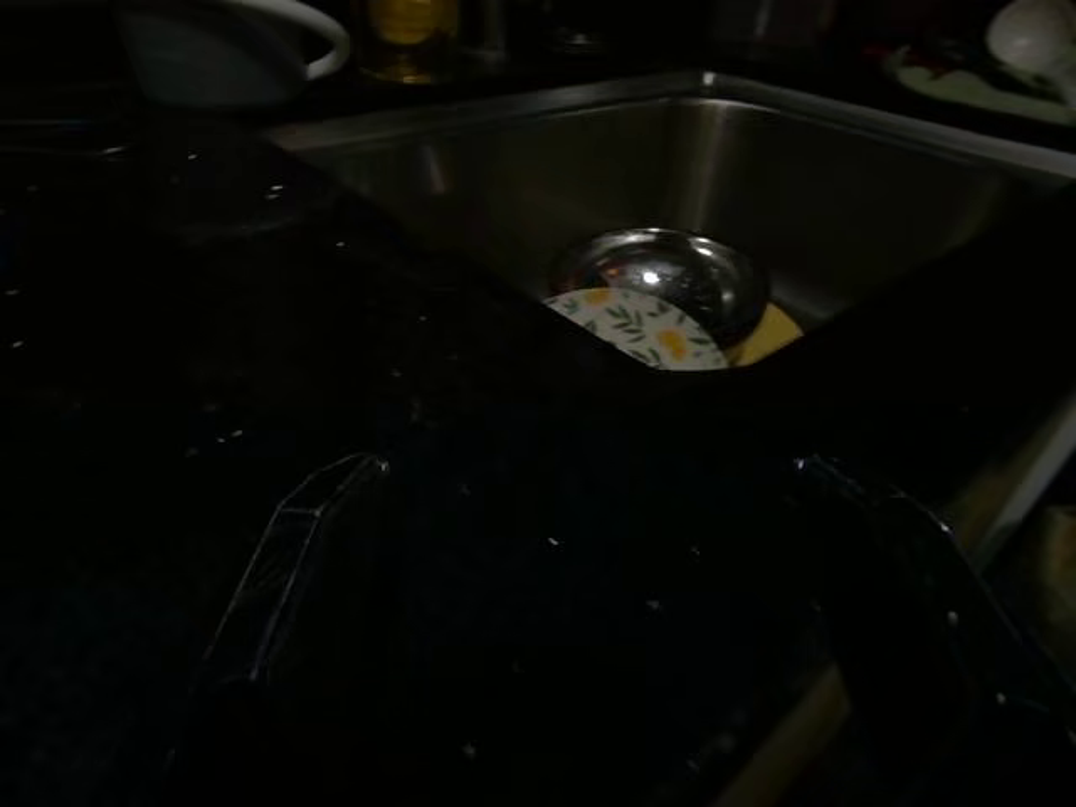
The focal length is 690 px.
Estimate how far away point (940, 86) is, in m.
0.611
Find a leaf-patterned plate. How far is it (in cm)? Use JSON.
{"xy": [644, 327], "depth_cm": 47.1}
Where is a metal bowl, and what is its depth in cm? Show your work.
Position in the image: (696, 273)
Edge pixels: (577, 247), (764, 308)
Span in pixels = √((764 − 577)² + (308 − 247)²) = 197 px
Physical span ≈ 15.5 cm
Distance = focal length × physical span / span in pixels = 690 × 15.5 / 197 = 54.3 cm
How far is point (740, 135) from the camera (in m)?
0.658
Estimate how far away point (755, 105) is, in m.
0.656
